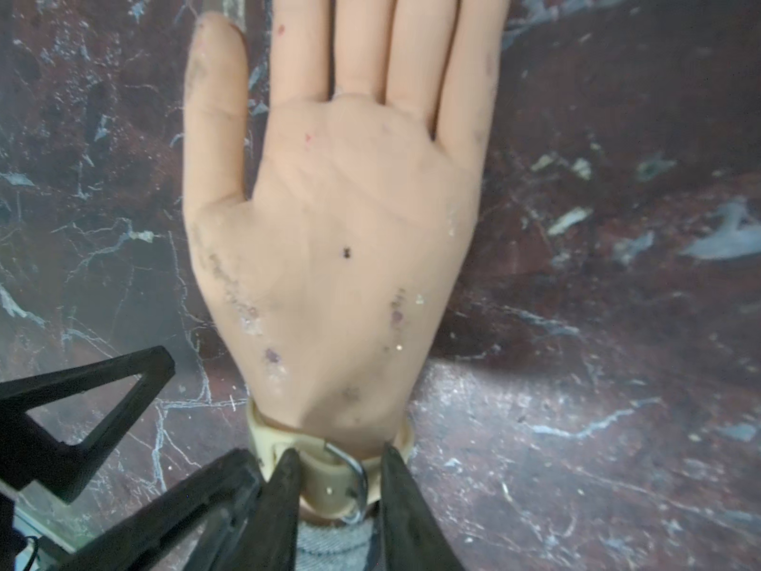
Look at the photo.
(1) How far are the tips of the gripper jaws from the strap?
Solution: 5 mm
